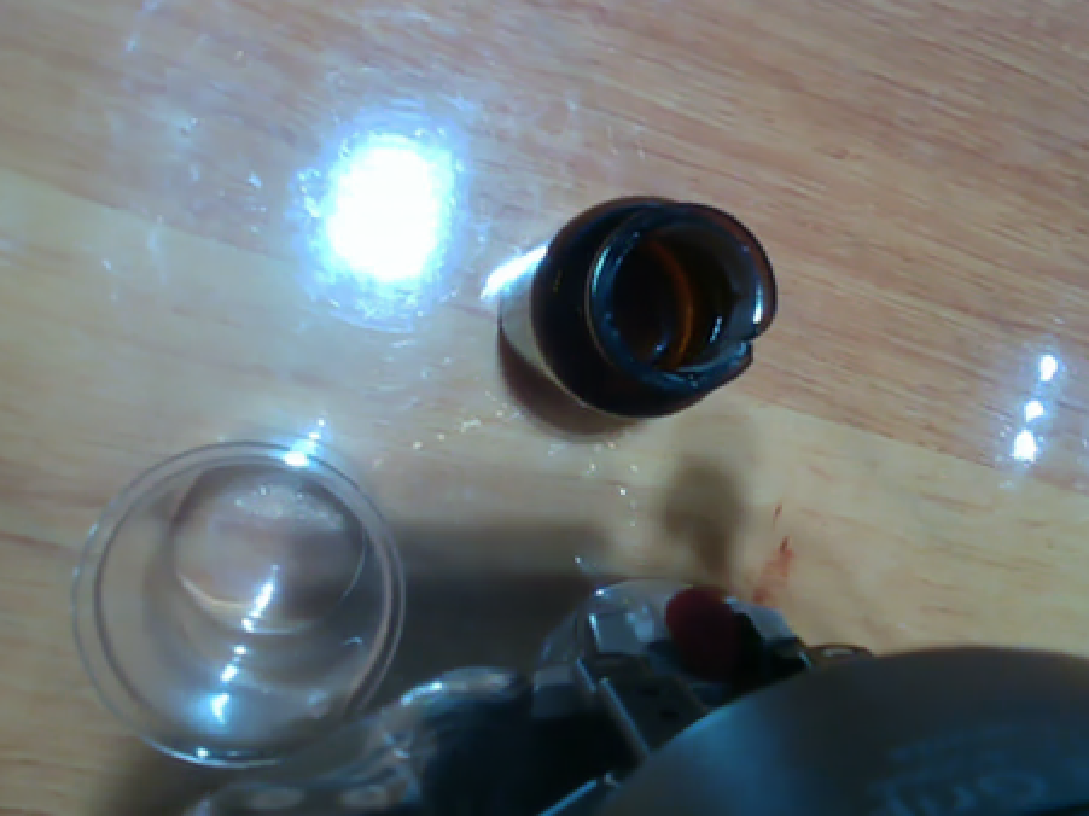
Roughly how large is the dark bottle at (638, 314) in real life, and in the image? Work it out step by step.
Actual size ≈ 5.7 cm
Edge pixels: (565, 388), (732, 221)
Apparent size = sqrt((732 - 565)^2 + (388 - 221)^2) = 236 px
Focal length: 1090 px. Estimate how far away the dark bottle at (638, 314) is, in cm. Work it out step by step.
Distance = focal length * actual size / apparent size = 1090 * 5.7 / 236 = 26.3 cm
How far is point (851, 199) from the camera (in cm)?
35.0
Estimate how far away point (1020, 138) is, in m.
0.357
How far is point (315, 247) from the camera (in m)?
0.329
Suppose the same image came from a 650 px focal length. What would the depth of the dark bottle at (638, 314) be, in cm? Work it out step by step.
Distance = focal length * actual size / apparent size = 650 * 5.7 / 236 = 15.7 cm
